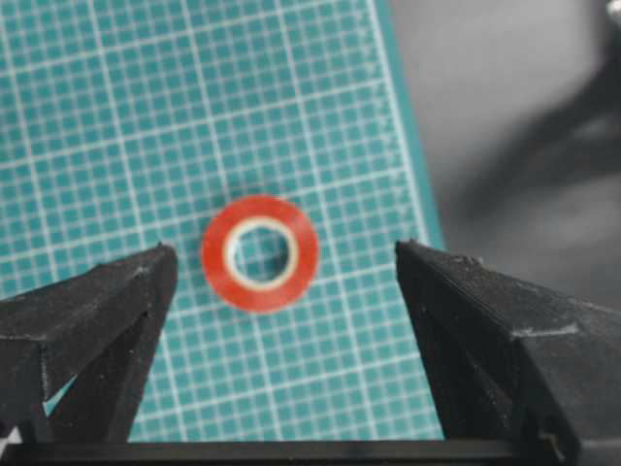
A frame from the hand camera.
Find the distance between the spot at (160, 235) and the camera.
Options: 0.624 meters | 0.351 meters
0.351 meters
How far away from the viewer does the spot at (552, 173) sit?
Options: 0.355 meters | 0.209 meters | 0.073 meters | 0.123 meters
0.355 meters
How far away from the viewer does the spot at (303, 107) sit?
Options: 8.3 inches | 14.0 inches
14.0 inches
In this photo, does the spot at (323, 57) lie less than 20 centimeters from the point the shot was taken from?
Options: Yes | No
No
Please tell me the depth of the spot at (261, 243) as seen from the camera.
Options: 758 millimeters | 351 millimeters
351 millimeters
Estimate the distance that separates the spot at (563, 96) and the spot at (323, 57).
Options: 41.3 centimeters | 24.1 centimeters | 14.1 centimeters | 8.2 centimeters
14.1 centimeters
